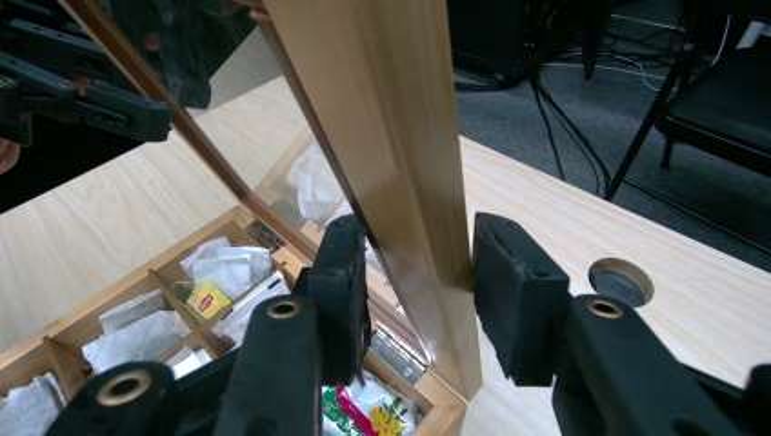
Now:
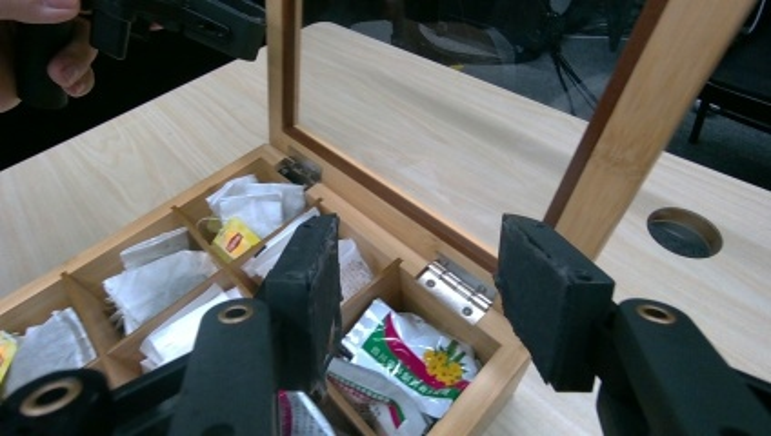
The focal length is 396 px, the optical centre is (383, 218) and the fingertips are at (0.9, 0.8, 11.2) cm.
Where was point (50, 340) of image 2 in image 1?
[30, 405]
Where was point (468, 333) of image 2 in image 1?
[409, 391]
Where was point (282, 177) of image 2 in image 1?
[252, 239]
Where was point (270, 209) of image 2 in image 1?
[238, 272]
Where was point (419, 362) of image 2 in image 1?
[365, 419]
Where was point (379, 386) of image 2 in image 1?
out of view
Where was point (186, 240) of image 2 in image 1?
[161, 301]
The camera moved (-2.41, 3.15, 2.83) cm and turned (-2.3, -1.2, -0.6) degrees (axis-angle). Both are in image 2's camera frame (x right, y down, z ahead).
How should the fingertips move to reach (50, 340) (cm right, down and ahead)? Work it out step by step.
In image 1: (30, 405)
Lens distortion: small
Without the rotation = (30, 405) rotated by (2.3, 1.2, 0.6) degrees = (49, 379)
Disparity in y = 379 - 340 = 39 px
Pixels from centre = 379 - 218 = 161 px
Depth = (focal length × move down - pixels from centre × move ahead) / disparity = (396 × 3.15 - 161 × 2.83) / 39 = (1247.4 - 455.63) / 39 = 791.77 / 39 = 20.3 cm
Right of the camera ≈ -17.3 cm
Down from the camera ≈ 6.3 cm
Offset = (right, down, depth) - fingertips = (-17.3, 6.3, 20.3) - (0.9, 0.8, 11.2) = (-18.2, 5.5, 9.1) cm
Between the fingers? no
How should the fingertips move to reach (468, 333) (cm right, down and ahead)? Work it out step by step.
In image 1: (409, 391)
Lens distortion: small
Without the rotation = (409, 391) rotated by (2.3, 1.2, 0.6) degrees = (415, 373)
Disparity in x = 415 - 468 = -53 px
Pixels from centre = 415 - 383 = 32 px
Depth = (focal length × move right - pixels from centre × move ahead) / disparity = (396 × (-2.41) - 32 × 2.83) / (-53) = (-954.36 - 90.56) / (-53) = -1044.92 / (-53) = 19.7 cm
Right of the camera = (x - centre x) × depth / focal length = (468 - 383) × 19.7 / 396 = 4.2 cm
Down from the camera = (y - centre y) × depth / focal length = (333 - 218) × 19.7 / 396 = 5.7 cm
Offset = (right, down, depth) - fingertips = (4.2, 5.7, 19.7) - (0.9, 0.8, 11.2) = (3.3, 4.9, 8.5) cm
Between the fingers? no
